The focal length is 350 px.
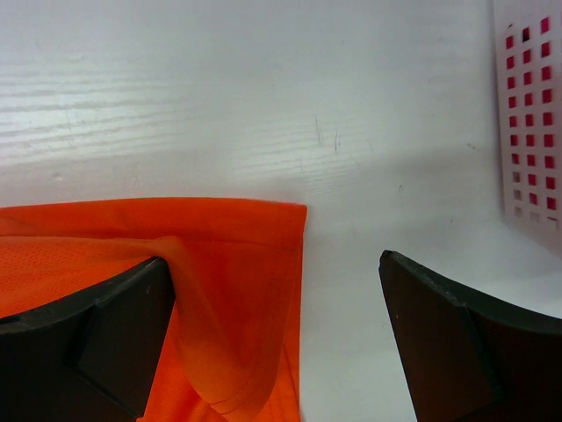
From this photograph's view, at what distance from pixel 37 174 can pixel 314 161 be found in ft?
0.468

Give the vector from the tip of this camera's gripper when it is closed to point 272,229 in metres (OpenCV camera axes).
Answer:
(-0.003, -0.010, 0.039)

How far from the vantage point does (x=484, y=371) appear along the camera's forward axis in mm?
71

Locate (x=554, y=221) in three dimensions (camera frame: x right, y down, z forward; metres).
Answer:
(0.138, 0.006, 0.170)

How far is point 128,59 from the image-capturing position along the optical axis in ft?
0.556

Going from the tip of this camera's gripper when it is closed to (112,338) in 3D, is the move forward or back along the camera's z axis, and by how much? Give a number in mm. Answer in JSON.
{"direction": "back", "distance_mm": 57}

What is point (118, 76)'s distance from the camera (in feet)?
0.557

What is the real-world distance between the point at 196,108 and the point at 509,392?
168mm

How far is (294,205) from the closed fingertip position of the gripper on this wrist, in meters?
0.052

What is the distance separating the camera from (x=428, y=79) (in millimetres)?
200

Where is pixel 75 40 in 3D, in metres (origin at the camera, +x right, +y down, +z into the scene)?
(-0.097, -0.081, 0.164)

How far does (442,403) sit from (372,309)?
0.127 m

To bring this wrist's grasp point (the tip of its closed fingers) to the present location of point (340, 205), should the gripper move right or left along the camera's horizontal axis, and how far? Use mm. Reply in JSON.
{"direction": "right", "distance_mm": 36}

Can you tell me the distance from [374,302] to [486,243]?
84mm

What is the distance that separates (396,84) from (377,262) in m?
0.105

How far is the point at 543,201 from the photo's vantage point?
0.576 ft

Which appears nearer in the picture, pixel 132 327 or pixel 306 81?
pixel 132 327

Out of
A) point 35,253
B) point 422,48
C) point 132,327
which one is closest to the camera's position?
point 132,327

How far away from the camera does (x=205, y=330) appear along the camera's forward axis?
0.540ft

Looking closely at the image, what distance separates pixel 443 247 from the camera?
0.219 meters

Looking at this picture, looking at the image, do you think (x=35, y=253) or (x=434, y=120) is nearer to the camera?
(x=35, y=253)

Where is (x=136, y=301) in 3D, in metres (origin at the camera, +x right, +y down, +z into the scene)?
(-0.044, 0.028, 0.107)

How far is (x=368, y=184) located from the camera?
0.203m

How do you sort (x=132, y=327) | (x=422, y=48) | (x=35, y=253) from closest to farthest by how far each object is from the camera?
(x=132, y=327) < (x=35, y=253) < (x=422, y=48)

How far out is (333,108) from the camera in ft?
0.631

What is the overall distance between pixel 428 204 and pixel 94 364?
19.2 centimetres

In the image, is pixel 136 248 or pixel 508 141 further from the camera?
pixel 508 141
